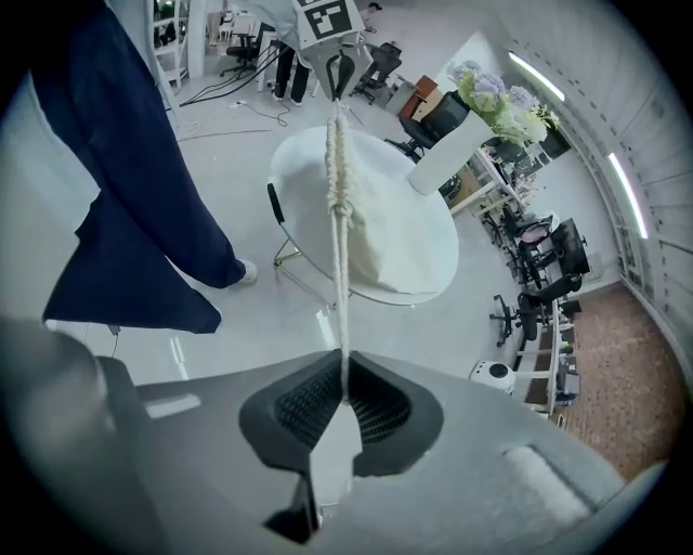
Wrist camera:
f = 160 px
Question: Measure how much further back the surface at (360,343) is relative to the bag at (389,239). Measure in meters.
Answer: 0.610 m

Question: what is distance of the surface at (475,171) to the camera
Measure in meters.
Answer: 1.939 m

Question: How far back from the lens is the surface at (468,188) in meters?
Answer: 1.407 m

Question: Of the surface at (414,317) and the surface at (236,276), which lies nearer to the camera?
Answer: the surface at (236,276)

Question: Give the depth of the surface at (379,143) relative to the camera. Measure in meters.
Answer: 0.422 m

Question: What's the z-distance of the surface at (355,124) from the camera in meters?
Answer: 1.656 m

